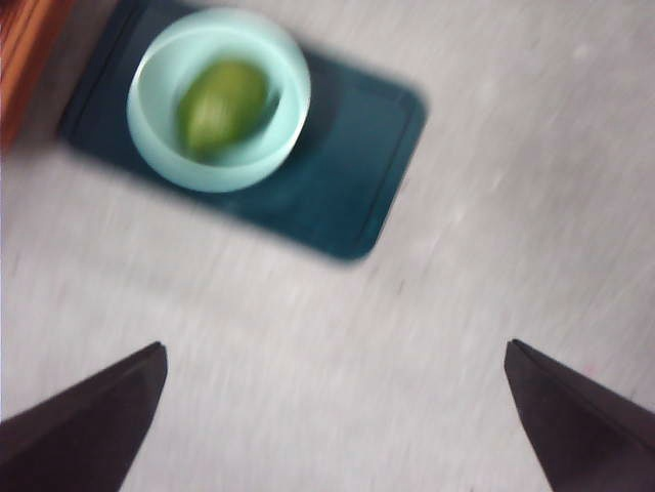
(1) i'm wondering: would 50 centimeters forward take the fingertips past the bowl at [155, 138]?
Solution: yes
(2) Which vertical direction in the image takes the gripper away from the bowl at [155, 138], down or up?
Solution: down
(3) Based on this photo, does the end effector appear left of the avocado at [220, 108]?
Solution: no
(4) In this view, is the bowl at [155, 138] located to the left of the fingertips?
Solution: yes
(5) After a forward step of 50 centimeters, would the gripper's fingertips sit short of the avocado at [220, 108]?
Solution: no
